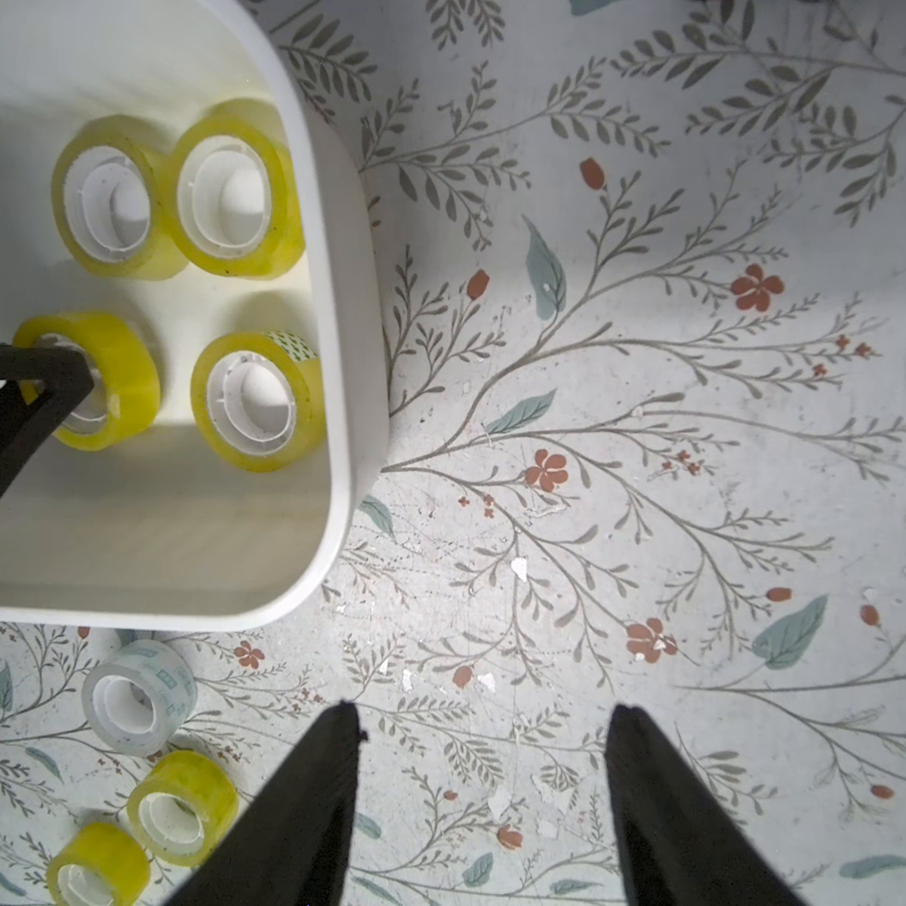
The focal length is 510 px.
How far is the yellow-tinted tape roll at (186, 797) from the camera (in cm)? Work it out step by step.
True span ≈ 5.1 cm
Opposite edges: (147, 847), (221, 769)
Span in pixels = √((221 - 147)² + (847 - 769)²) = 108 px
Distance from the camera = focal length × true span / span in pixels = 510 × 5.1 / 108 = 24.1 cm
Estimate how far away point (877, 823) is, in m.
0.20
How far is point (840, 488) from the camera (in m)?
0.18
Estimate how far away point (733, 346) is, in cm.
17.3
